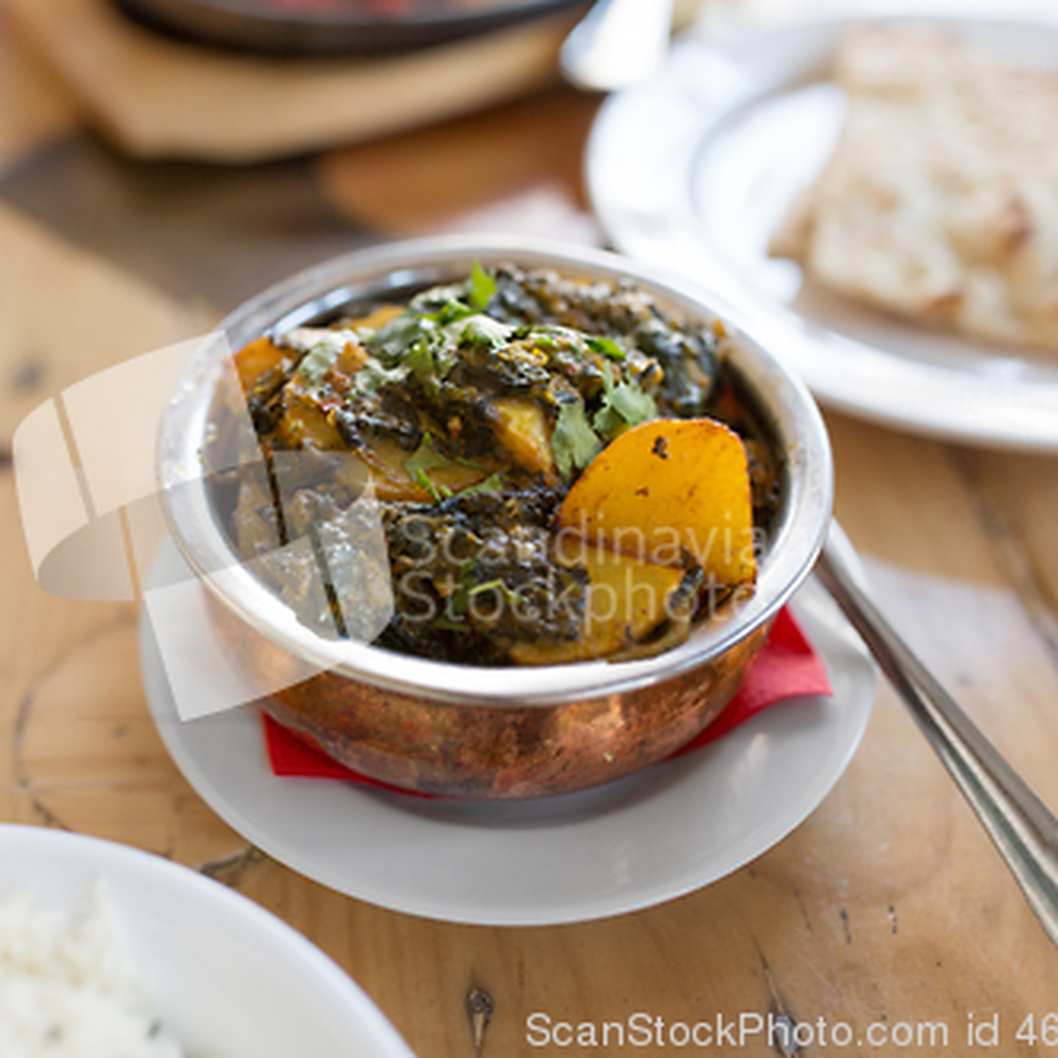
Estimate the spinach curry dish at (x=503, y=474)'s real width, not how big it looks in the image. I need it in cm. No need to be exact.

approx. 11 cm

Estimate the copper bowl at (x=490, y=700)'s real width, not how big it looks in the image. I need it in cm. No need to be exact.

approx. 12 cm

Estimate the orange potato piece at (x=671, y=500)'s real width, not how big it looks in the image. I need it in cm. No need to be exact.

approx. 4 cm

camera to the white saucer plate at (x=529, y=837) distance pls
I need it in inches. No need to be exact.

approx. 12 in

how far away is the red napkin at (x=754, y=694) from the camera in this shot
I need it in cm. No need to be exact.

approx. 31 cm

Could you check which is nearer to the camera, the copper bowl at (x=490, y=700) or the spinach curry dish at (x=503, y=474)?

the copper bowl

